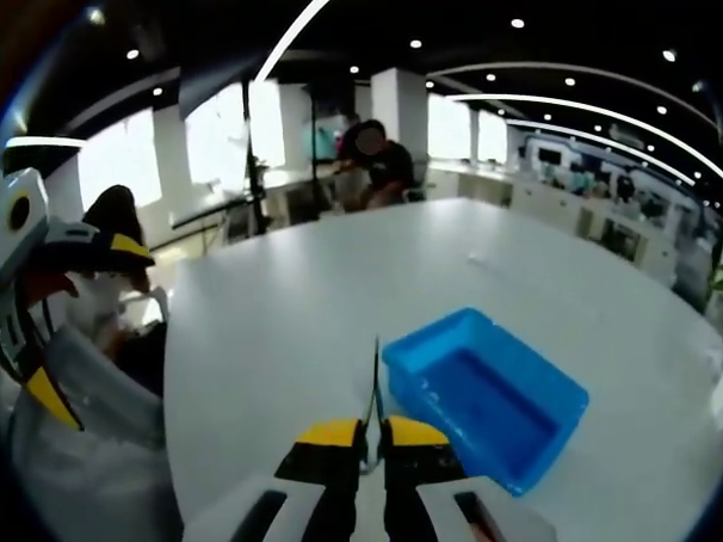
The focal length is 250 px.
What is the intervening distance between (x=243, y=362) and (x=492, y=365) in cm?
29.4

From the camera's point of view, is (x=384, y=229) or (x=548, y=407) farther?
(x=384, y=229)

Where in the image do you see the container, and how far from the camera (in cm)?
[488, 395], 21.4 cm

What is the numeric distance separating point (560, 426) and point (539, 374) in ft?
0.211

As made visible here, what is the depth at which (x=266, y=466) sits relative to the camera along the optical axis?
0.162m

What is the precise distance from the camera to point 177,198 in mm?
2857

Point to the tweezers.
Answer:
[375, 388]

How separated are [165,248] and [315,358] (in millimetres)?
4083

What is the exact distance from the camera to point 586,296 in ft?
1.175

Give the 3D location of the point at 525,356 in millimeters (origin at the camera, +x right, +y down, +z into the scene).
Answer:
(161, 81, 201)

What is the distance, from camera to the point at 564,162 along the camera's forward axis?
3295 millimetres

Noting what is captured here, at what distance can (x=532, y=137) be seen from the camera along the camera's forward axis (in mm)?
3882

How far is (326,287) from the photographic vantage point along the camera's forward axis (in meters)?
0.427

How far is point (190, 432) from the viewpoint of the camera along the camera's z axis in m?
0.179

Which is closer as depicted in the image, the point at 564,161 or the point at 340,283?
the point at 340,283

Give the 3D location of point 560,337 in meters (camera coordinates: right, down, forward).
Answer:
(0.288, 0.090, 0.276)

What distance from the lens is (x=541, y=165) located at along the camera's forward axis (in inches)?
141.36

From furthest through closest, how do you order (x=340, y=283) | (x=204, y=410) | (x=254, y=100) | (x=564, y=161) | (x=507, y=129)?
(x=507, y=129) → (x=564, y=161) → (x=254, y=100) → (x=340, y=283) → (x=204, y=410)

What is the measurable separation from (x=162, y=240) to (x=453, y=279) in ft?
13.888
